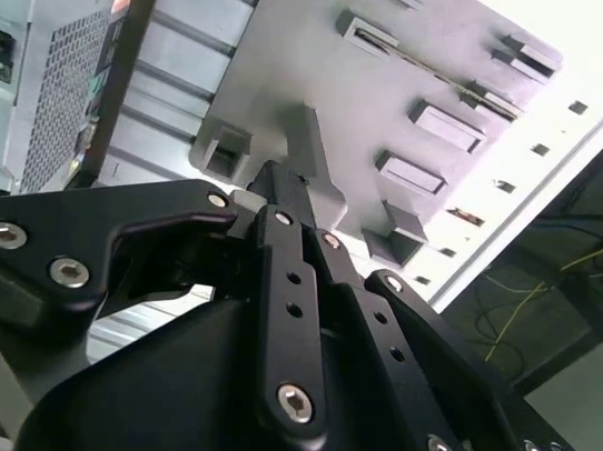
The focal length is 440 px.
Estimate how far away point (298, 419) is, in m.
0.063
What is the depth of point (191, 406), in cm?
6.5
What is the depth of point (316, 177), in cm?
23.9
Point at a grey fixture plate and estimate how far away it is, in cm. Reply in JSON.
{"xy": [293, 60], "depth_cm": 32.6}
